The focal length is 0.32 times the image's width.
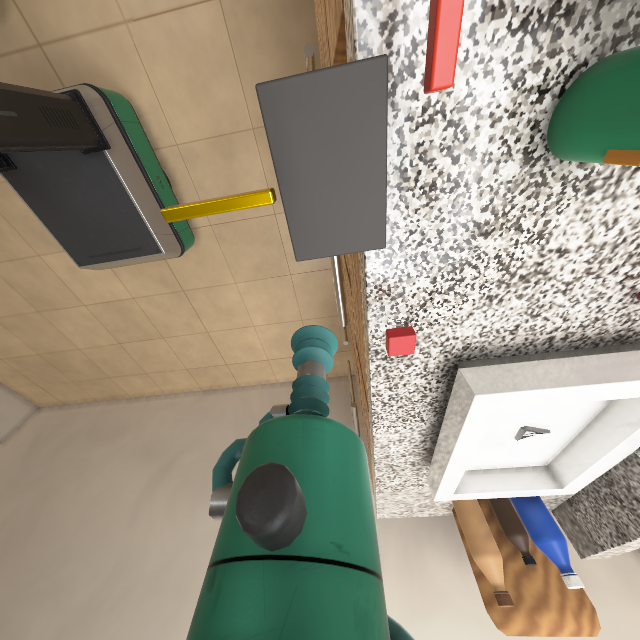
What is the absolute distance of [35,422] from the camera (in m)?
1.947

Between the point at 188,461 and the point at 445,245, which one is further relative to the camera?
the point at 188,461

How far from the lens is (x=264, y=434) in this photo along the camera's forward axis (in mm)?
66

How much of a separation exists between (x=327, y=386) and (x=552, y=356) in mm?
459

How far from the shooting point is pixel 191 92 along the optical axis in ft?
2.836

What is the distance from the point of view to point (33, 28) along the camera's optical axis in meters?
0.772

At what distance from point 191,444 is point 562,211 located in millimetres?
1973

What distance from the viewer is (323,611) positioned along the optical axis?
0.039 metres

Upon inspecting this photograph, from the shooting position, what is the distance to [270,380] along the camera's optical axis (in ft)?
6.098

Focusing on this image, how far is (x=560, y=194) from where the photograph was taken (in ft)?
0.802

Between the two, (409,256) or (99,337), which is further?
(99,337)

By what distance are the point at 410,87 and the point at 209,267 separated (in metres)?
1.281

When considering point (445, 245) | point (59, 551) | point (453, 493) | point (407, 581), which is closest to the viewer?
point (445, 245)

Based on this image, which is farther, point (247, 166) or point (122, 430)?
point (122, 430)

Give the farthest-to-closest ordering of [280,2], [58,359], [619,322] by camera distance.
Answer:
[58,359] → [280,2] → [619,322]

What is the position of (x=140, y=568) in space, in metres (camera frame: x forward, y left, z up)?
(1.115, 0.850, -1.177)

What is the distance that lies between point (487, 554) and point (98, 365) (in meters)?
2.384

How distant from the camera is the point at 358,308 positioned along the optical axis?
0.493 m

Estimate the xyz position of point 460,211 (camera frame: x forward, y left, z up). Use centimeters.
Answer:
(25.4, -15.2, 11.7)

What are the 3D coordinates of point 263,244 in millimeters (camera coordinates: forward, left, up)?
(1204, 289, 386)

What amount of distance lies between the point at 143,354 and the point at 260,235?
1.278 meters

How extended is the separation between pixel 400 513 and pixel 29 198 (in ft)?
5.921

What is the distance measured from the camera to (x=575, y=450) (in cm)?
49.2
